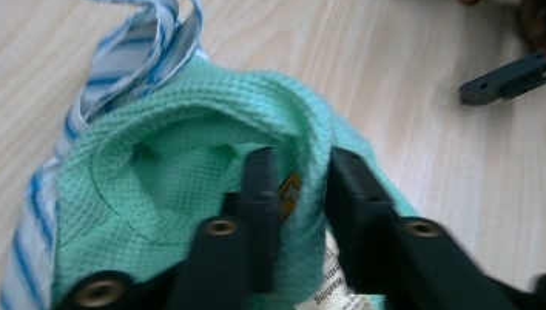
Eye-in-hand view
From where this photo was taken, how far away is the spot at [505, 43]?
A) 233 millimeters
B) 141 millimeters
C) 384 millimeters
A) 233 millimeters
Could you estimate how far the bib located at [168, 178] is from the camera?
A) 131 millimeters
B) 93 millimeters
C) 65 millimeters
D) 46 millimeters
A) 131 millimeters
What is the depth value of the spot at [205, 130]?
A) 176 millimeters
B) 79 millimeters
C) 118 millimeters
C) 118 millimeters
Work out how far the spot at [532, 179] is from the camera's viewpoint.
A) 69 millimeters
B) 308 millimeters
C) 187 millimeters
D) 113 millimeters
C) 187 millimeters
